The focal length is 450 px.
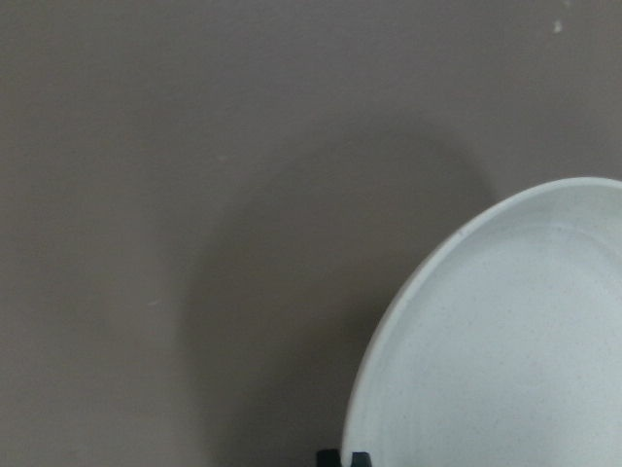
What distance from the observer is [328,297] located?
0.193 meters

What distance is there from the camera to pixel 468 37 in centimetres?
21.5

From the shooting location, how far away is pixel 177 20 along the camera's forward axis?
15.5cm

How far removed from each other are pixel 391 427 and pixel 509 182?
142mm

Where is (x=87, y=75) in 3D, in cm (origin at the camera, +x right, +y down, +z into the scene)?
(-7.2, -5.1, 14.4)

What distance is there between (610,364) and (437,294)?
95 millimetres

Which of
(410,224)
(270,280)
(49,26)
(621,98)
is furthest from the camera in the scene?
(621,98)

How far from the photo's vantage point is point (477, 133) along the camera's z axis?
8.78 inches

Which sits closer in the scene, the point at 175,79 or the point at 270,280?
the point at 175,79

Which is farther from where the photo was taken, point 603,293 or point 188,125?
point 603,293

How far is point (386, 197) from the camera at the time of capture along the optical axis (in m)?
0.202

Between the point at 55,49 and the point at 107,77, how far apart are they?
1.6 centimetres

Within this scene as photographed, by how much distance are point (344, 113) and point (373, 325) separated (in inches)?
3.71

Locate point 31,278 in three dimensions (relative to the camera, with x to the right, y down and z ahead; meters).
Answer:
(-0.089, 0.013, 0.143)

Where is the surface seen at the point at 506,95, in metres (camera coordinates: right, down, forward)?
(0.099, -0.071, 0.230)

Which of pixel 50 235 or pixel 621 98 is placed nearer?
pixel 50 235

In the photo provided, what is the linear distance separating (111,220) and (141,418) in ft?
0.237

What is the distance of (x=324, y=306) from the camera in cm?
19.3

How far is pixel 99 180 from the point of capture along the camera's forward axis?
149 mm

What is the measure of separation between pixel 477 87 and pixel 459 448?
163 millimetres

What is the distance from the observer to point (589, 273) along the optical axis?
0.641ft

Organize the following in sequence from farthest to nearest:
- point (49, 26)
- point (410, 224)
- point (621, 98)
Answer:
point (621, 98) > point (410, 224) > point (49, 26)

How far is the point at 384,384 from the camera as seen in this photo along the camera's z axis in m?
0.167
